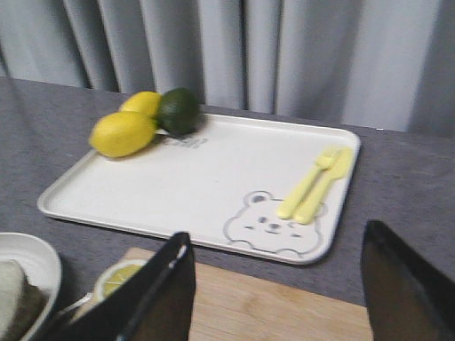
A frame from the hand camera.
(1) Suppose the image is cut down the middle and the two halves trade places. Would the bread near column 18, row 301 then sit in the right-hand half?
Solution: yes
(2) Suppose the bread near column 18, row 301 was the goal and the gripper had been traveling to the left as the camera sees it. Has it overshot or stopped short?
Solution: stopped short
